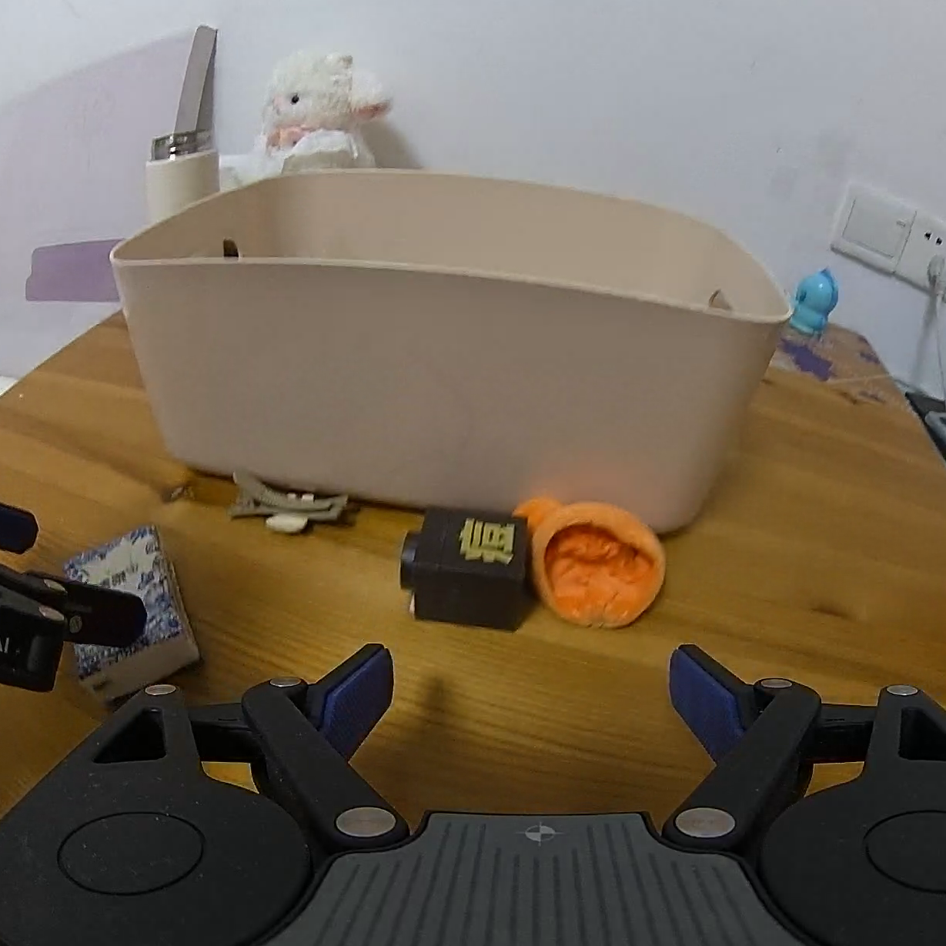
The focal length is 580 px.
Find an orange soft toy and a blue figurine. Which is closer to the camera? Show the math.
Orange soft toy: at (596, 563), depth ≈ 23.1 cm
Blue figurine: at (818, 289), depth ≈ 50.1 cm
Comparison: 23.1 < 50.1
Closer to the camera: orange soft toy
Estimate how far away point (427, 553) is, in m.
0.201
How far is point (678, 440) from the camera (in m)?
0.216
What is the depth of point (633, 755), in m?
0.187
